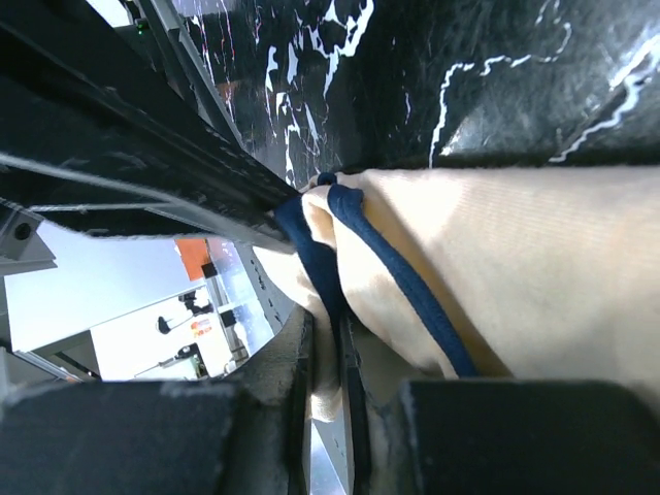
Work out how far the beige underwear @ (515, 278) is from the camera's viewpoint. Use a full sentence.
The beige underwear @ (515, 278) appears at a camera distance of 60 millimetres.
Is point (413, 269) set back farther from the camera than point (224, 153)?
No
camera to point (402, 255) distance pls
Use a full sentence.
The depth of point (402, 255) is 81 millimetres.
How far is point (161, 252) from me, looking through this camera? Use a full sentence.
From the viewpoint of this photo, point (161, 252) is 2205 millimetres away.
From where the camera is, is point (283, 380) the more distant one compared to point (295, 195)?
No
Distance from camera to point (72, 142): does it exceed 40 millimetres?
Yes
